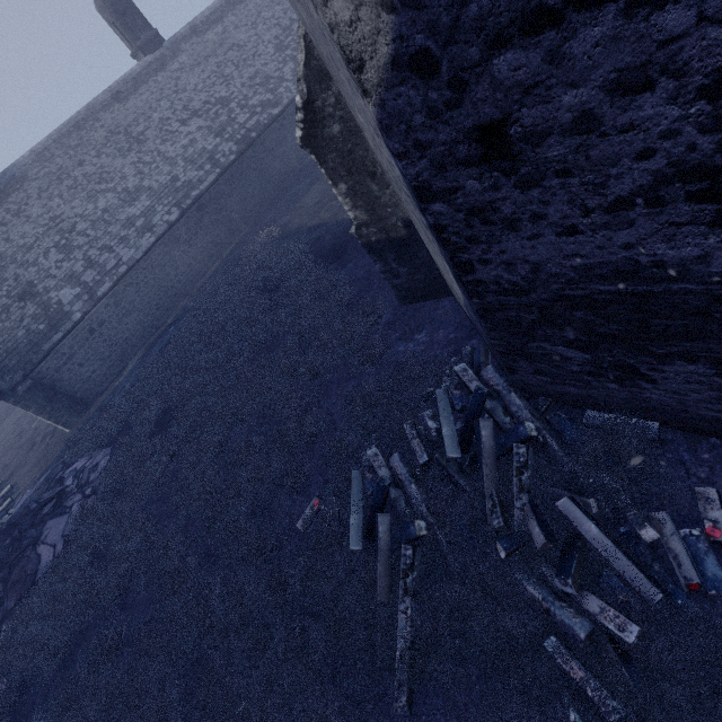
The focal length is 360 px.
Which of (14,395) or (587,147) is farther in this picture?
(14,395)

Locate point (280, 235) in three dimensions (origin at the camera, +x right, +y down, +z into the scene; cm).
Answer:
(-379, -592, 1698)

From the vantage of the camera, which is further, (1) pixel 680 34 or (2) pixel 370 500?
(2) pixel 370 500

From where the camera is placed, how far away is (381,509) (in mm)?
5258

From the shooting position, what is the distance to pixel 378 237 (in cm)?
713

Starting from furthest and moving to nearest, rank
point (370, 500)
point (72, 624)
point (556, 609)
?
point (72, 624), point (370, 500), point (556, 609)

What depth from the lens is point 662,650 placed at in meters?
3.04

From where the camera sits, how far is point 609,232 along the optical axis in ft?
8.66

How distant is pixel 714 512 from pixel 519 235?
3.43m

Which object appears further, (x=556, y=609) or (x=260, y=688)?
(x=260, y=688)

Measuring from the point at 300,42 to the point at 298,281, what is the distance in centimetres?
731

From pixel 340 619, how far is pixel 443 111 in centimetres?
563

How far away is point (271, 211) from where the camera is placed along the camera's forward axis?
20453 mm

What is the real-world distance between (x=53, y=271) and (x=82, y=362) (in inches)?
183

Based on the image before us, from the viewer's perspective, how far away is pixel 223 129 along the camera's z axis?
2069 cm

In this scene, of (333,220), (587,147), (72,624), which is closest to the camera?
(587,147)

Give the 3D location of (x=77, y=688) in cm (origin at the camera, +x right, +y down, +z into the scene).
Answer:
(-513, 592, 652)

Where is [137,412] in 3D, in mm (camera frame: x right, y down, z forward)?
(-7967, 1826, 12844)

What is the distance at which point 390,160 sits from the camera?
3.77m

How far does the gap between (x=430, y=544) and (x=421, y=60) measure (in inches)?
200

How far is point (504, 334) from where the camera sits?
14.5ft

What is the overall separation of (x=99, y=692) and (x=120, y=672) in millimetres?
454

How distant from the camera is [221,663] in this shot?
18.0 feet
